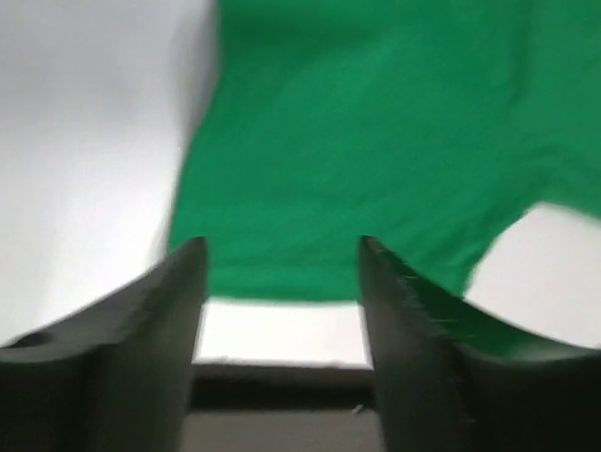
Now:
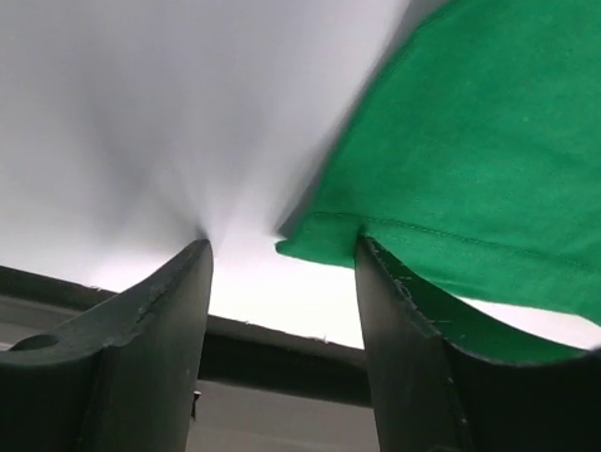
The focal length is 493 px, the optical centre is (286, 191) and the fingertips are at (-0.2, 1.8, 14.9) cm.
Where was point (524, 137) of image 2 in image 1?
[296, 190]
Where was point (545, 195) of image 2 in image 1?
[332, 223]
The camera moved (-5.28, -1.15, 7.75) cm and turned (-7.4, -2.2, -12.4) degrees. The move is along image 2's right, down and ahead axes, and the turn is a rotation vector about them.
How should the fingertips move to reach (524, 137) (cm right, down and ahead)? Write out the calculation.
Same point in image 1: (296, 190)
Lens distortion: small
Corrected for the turn = (296, 190) rotated by (7.4, 2.2, 12.4) degrees = (322, 131)
Shift in x = 322 − 524 = -202 px
Pixels from centre = 322 − 286 = 36 px
Depth = (focal length × move right − pixels from centre × move ahead) ÷ shift = (493 × (-5.28) − 36 × 7.75) ÷ (-202) = (-2603.04 − 279) ÷ (-202) = -2882.04 ÷ (-202) = 14.3 cm
Right of the camera = (x − centre x) × depth ÷ focal length = (524 − 286) × 14.3 ÷ 493 = 6.9 cm
Down from the camera = (y − centre y) × depth ÷ focal length = (137 − 191) × 14.3 ÷ 493 = -1.6 cm
From the fingertips = (right, down, depth) − fingertips = (6.9, -1.6, 14.3) − (-0.2, 1.8, 14.9) = (7.1, -3.4, -0.6) cm
Between the fingers? no
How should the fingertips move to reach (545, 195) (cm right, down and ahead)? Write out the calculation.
Same point in image 1: (332, 223)
Lens distortion: small
Corrected for the turn = (332, 223) rotated by (7.4, 2.2, 12.4) degrees = (350, 171)
Shift in x = 350 − 545 = -195 px
Pixels from centre = 350 − 286 = 64 px
Depth = (focal length × move right − pixels from centre × move ahead) ÷ shift = (493 × (-5.28) − 64 × 7.75) ÷ (-195) = (-2603.04 − 496) ÷ (-195) = -3099.04 ÷ (-195) = 15.9 cm
Right of the camera = (x − centre x) × depth ÷ focal length = (545 − 286) × 15.9 ÷ 493 = 8.4 cm
Down from the camera = (y − centre y) × depth ÷ focal length = (195 − 191) × 15.9 ÷ 493 = 0.1 cm
From the fingertips = (right, down, depth) − fingertips = (8.4, 0.1, 15.9) − (-0.2, 1.8, 14.9) = (8.6, -1.7, 1.0) cm
Between the fingers? no
